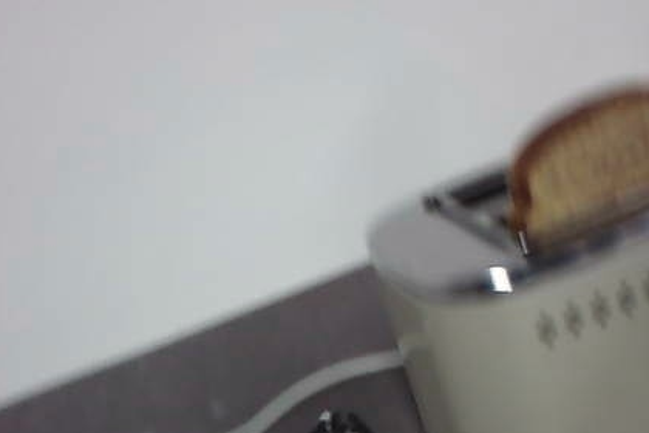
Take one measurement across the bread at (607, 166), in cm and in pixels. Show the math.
True size ≈ 5.3 cm
Opposite edges: (584, 105), (624, 212)
Size in pixels = √((624 - 584)² + (212 - 105)²) = 114 px
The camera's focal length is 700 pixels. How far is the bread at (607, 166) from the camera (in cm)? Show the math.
Depth = focal length × true size / size in pixels = 700 × 5.3 / 114 = 32.5 cm
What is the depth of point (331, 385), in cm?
61.9
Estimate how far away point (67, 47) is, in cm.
67.5
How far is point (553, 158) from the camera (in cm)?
32.0
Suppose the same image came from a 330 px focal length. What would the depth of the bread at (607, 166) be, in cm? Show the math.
Depth = focal length × true size / size in pixels = 330 × 5.3 / 114 = 15.3 cm
